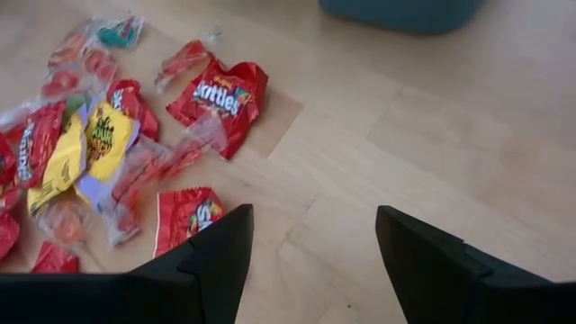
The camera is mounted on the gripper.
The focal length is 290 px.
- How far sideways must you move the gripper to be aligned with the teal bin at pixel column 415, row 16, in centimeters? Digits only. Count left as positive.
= -7.0
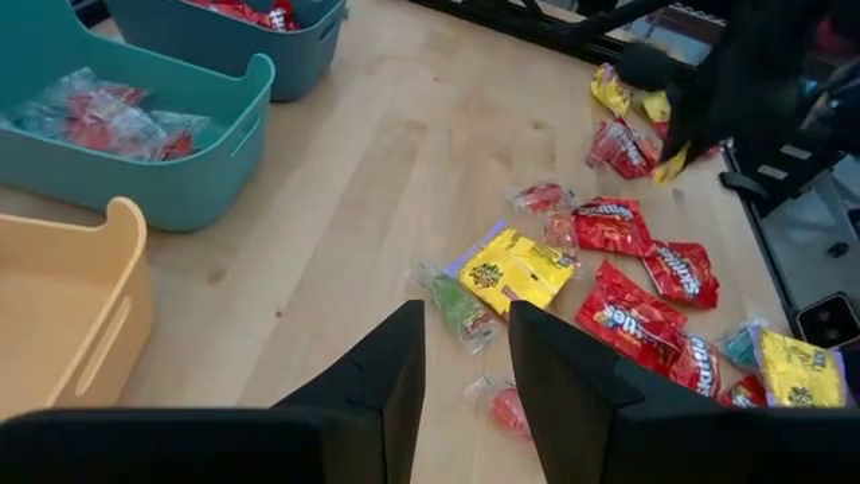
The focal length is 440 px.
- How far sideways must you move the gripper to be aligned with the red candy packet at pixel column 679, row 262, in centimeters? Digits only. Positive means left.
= -21.1
